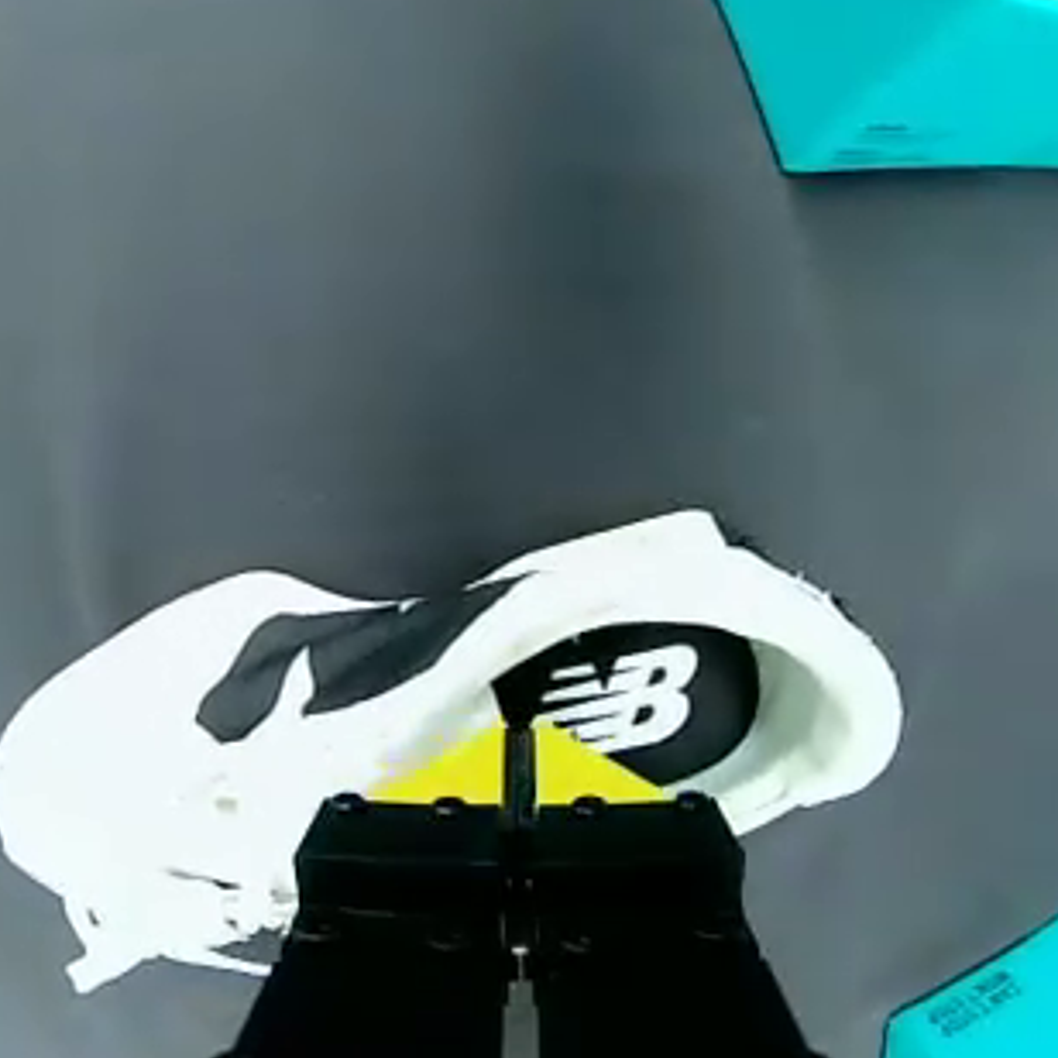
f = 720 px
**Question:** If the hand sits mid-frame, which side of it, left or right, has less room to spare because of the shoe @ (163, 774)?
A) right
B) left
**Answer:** B

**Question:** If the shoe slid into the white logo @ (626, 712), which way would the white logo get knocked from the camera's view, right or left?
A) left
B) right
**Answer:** B

